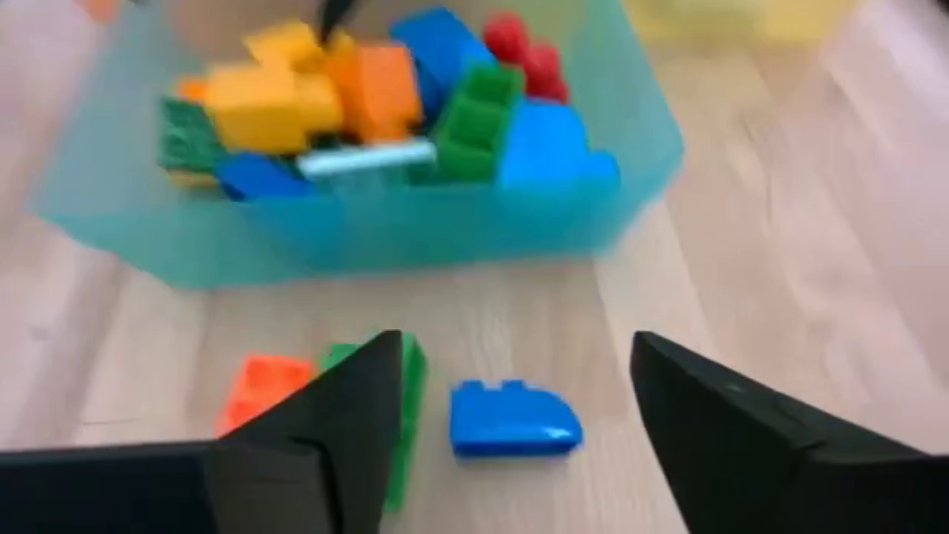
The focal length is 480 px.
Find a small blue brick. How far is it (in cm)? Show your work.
Location: (512, 422)
Edges: (451, 419), (577, 419)
Apparent size = 577 - 451 = 126 px
Actual size ≈ 4.4 cm
Distance from the camera = focal length × actual size / apparent size = 480 × 4.4 / 126 = 16.8 cm
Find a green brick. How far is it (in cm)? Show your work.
Location: (193, 150)
Edges: (193, 103), (193, 171)
Apparent size = 171 - 103 = 68 px
Actual size ≈ 3.4 cm
Distance from the camera = focal length × actual size / apparent size = 480 × 3.4 / 68 = 24.0 cm
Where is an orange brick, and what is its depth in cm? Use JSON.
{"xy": [275, 376], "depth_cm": 18.7}
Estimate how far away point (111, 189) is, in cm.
21.4
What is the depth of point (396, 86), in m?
0.236
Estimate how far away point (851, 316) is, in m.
0.221
